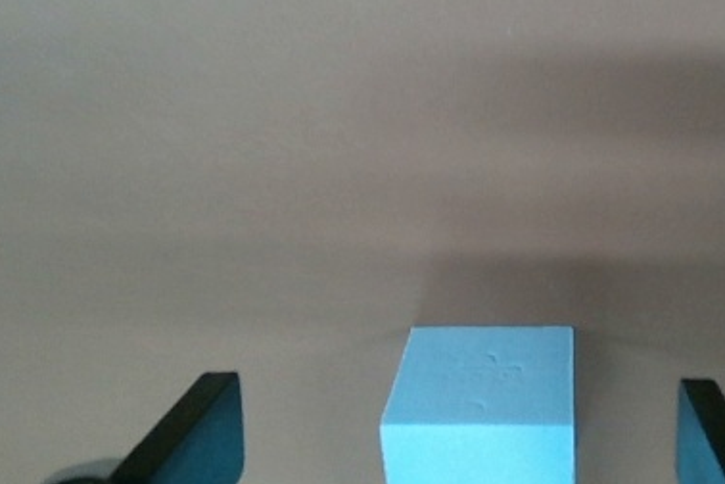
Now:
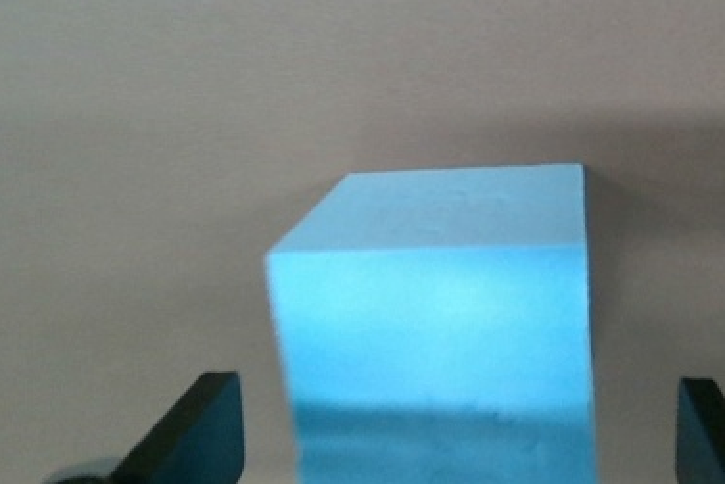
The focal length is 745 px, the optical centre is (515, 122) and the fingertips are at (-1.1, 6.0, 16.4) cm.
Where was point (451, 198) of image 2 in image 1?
[487, 365]
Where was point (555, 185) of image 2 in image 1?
[554, 354]
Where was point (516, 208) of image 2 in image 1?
[530, 381]
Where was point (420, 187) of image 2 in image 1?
[465, 348]
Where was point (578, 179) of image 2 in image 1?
[569, 347]
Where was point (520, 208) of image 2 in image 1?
[532, 381]
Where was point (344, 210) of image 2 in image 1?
[417, 374]
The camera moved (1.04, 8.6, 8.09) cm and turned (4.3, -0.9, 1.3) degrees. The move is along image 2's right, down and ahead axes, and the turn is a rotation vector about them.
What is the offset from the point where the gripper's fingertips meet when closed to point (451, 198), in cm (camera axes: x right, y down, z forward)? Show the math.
Match in image 1: (487, 365)
Lens distortion: small
Corrected for the turn = (487, 365) rotated by (-4.3, 0.9, -1.3) degrees = (504, 429)
Shift in y = 429 − 198 = 231 px
Pixels from centre = 429 − 122 = 307 px
Depth = (focal length × move down − pixels from centre × move ahead) / shift = (745 × 8.6 − 307 × 8.09) / 231 = (6407 − 2483.63) / 231 = 3923.37 / 231 = 17.0 cm
Right of the camera = (x − centre x) × depth / focal length = (451 − 515) × 17.0 / 745 = -1.5 cm
Down from the camera = (y − centre y) × depth / focal length = (198 − 122) × 17.0 / 745 = 1.7 cm
Offset = (right, down, depth) − fingertips = (-1.5, 1.7, 17.0) − (-1.1, 6.0, 16.4) = (-0.4, -4.3, 0.6) cm
Between the fingers? no
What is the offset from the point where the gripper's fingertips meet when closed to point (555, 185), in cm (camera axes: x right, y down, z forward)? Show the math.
Match in image 1: (554, 354)
Lens distortion: small
Corrected for the turn = (554, 354) rotated by (-4.3, 0.9, -1.3) degrees = (573, 416)
Shift in y = 416 − 185 = 231 px
Pixels from centre = 416 − 122 = 294 px
Depth = (focal length × move down − pixels from centre × move ahead) / shift = (745 × 8.6 − 294 × 8.09) / 231 = (6407 − 2378.46) / 231 = 4028.54 / 231 = 17.4 cm
Right of the camera = (x − centre x) × depth / focal length = (555 − 515) × 17.4 / 745 = 0.9 cm
Down from the camera = (y − centre y) × depth / focal length = (185 − 122) × 17.4 / 745 = 1.5 cm
Offset = (right, down, depth) − fingertips = (0.9, 1.5, 17.4) − (-1.1, 6.0, 16.4) = (2.0, -4.5, 1.0) cm
Between the fingers? no
